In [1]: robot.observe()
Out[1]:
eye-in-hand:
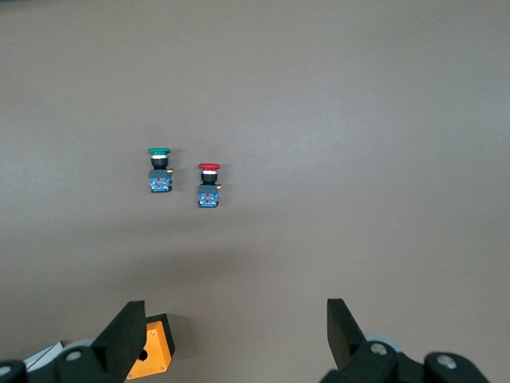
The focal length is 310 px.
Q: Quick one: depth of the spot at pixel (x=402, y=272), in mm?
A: around 591 mm
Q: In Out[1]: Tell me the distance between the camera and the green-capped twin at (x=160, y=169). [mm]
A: around 550 mm
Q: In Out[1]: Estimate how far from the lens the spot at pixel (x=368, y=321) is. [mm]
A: around 598 mm
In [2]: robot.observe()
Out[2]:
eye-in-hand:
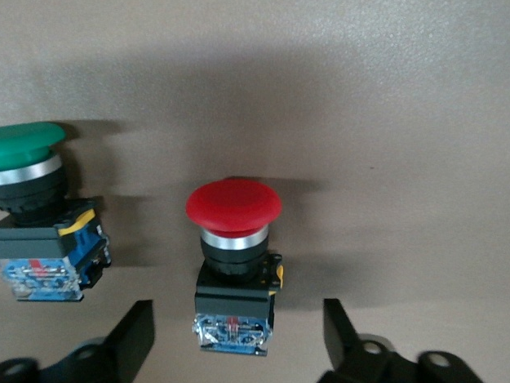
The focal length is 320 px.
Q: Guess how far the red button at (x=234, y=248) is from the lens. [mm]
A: around 129 mm
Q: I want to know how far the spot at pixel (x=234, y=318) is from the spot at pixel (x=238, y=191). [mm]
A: around 58 mm
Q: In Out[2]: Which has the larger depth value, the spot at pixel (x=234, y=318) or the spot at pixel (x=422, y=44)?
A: the spot at pixel (x=234, y=318)
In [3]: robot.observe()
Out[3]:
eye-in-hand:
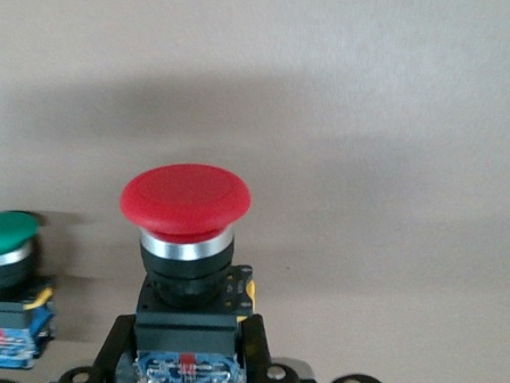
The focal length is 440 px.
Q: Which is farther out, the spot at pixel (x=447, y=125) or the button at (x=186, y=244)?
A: the spot at pixel (x=447, y=125)
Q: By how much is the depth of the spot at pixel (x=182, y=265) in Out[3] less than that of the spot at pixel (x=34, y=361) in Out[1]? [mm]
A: 420 mm
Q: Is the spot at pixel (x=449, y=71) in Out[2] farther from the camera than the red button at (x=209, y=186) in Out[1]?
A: nope
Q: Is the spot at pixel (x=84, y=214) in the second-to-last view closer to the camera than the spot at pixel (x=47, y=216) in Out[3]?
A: yep
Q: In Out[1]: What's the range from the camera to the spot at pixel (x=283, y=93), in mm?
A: around 564 mm
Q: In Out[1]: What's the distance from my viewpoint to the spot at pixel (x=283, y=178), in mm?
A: around 576 mm
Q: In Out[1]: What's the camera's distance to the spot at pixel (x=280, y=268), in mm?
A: around 588 mm
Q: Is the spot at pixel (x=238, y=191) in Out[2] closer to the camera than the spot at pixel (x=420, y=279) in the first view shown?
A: yep
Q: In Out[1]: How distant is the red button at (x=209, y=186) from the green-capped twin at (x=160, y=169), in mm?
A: around 92 mm
